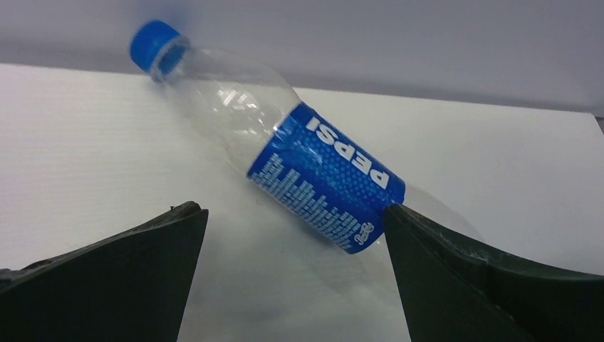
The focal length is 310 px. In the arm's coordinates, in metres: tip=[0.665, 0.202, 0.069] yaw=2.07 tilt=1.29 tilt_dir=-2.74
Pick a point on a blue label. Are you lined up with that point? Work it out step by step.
Blue label: at (313, 169)
Spot straight below the gripper: (267, 230)
Gap right in the picture ≈ 0.008 m
Gap up in the picture ≈ 0.019 m
Picture right, in the arm's axes = (cos(yaw), sin(yaw)) = (cos(2.07), sin(2.07)) = (-0.479, 0.878)
Picture up, in the arm's axes = (-sin(yaw), cos(yaw)) = (-0.878, -0.479)
Move = gap right × picture right + gap up × picture up = 0.008 × (-0.479, 0.878) + 0.019 × (-0.878, -0.479) = (-0.021, -0.002) m
Goal = tip + move = (0.665, 0.202) + (-0.021, -0.002) = (0.644, 0.200) m
Distance to move = √((-0.021)² + (-0.002)²) = 0.021 m
Lined up (within 0.02 m)? 0.021 ≥ 0.02, so no
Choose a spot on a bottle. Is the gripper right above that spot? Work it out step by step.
Bottle: at (285, 149)
Spot straight below the gripper: (267, 230)
Gap right in the picture ≈ -0.006 m (as if seen from straight overhead; perspective puts the point's pixel right of the landing spot)
Gap up in the picture ≈ 0.029 m
Picture right, in the arm's axes = (cos(yaw), sin(yaw)) = (cos(2.07), sin(2.07)) = (-0.479, 0.878)
Picture up, in the arm's axes = (-sin(yaw), cos(yaw)) = (-0.878, -0.479)
Move = gap right × picture right + gap up × picture up = -0.006 × (-0.479, 0.878) + 0.029 × (-0.878, -0.479) = (-0.023, -0.019) m
Goal = tip + move = (0.665, 0.202) + (-0.023, -0.019) = (0.642, 0.183) m
Distance to move = √((-0.023)² + (-0.019)²) = 0.030 m
Lined up (within 0.02 m)? 0.030 ≥ 0.02, so no
